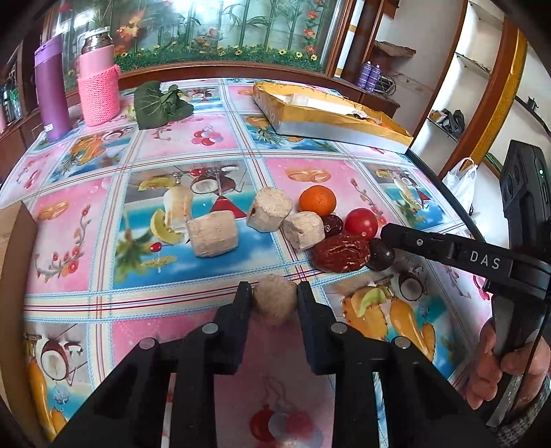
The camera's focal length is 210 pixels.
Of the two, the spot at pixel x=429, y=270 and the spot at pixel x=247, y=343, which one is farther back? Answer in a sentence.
Given the spot at pixel x=429, y=270 and the spot at pixel x=247, y=343, the farther one from the lens is the spot at pixel x=429, y=270.
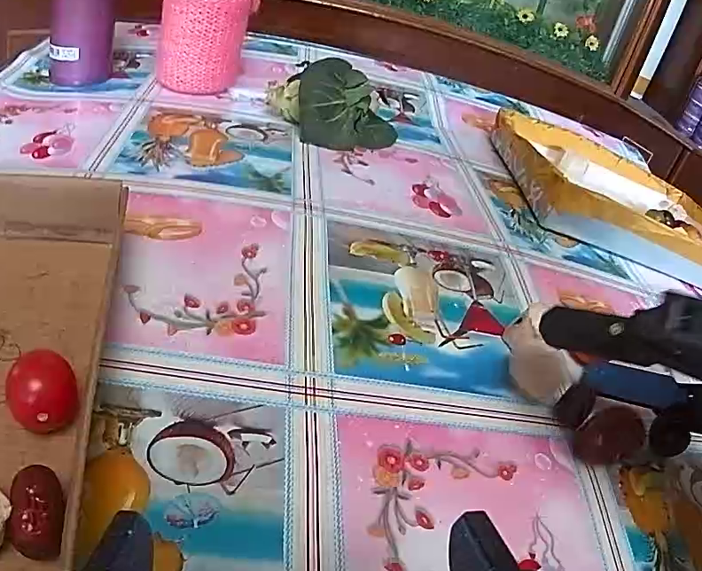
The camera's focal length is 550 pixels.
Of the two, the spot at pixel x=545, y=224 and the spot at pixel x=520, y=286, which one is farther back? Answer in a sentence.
Given the spot at pixel x=545, y=224 and the spot at pixel x=520, y=286, the farther one from the lens is the spot at pixel x=545, y=224.
